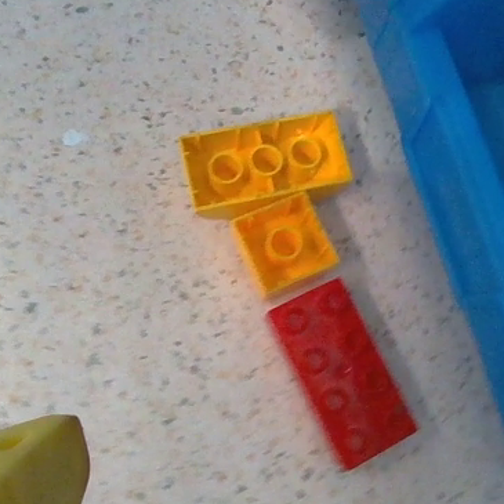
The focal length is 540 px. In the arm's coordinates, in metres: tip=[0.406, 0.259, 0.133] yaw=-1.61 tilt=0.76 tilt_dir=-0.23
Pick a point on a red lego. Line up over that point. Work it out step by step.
Red lego: pixel (344, 377)
Spot straight below the gripper: (248, 418)
Gap right in the picture ≈ 0.032 m
Gap up in the picture ≈ 0.014 m
Picture right, in the arm's axes = (cos(yaw), sin(yaw)) = (cos(-1.61), sin(-1.61)) = (-0.039, -0.999)
Picture up, in the arm's axes = (-sin(yaw), cos(yaw)) = (0.999, -0.039)
Move = gap right × picture right + gap up × picture up = 0.032 × (-0.039, -0.999) + 0.014 × (0.999, -0.039) = (0.013, -0.033) m
Target = tip + move = (0.406, 0.259) + (0.013, -0.033) = (0.419, 0.226) m
Length of the move = √(0.013² + (-0.033)²) = 0.035 m
Lined up before moving (within 0.02 m)? 0.035 ≥ 0.02, so no
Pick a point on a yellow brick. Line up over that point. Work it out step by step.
Yellow brick: pixel (243, 167)
Spot straight below the gripper: (248, 418)
Gap right in the picture ≈ -0.006 m
Gap up in the picture ≈ 0.097 m
Picture right, in the arm's axes = (cos(yaw), sin(yaw)) = (cos(-1.61), sin(-1.61)) = (-0.039, -0.999)
Picture up, in the arm's axes = (-sin(yaw), cos(yaw)) = (0.999, -0.039)
Move = gap right × picture right + gap up × picture up = -0.006 × (-0.039, -0.999) + 0.097 × (0.999, -0.039) = (0.097, 0.002) m
Target = tip + move = (0.406, 0.259) + (0.097, 0.002) = (0.503, 0.261) m
Length of the move = √(0.097² + 0.002²) = 0.097 m
Lined up before moving (within 0.02 m)? 0.097 ≥ 0.02, so no
